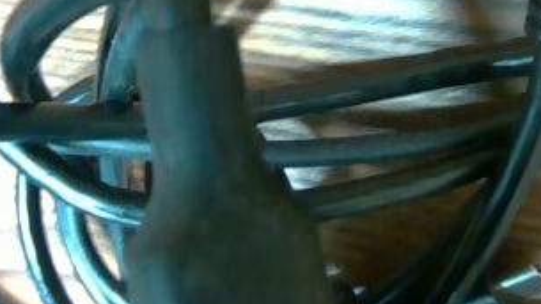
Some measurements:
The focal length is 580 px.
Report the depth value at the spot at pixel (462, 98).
approximately 8.6 cm

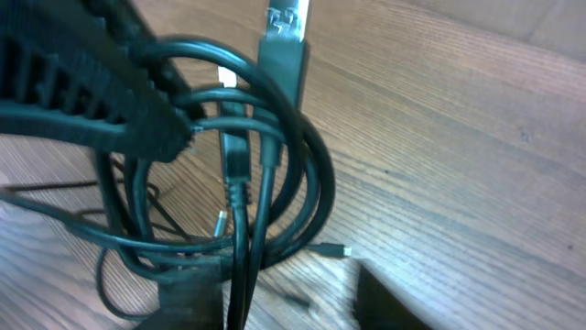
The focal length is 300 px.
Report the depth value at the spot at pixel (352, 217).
approximately 30.3 cm

